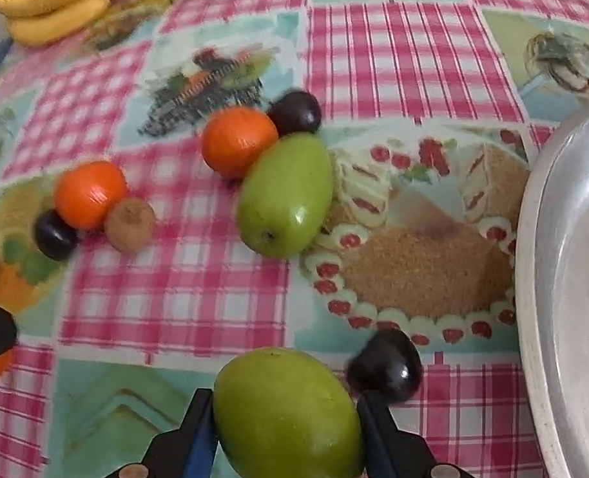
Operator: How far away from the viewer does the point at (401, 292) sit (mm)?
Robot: 152
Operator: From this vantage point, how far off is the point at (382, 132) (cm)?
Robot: 18.9
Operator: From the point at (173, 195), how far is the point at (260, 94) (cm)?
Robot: 7.9
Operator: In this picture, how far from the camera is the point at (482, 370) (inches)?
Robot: 5.2
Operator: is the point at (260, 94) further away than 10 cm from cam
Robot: yes
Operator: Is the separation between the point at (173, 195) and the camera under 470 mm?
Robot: yes
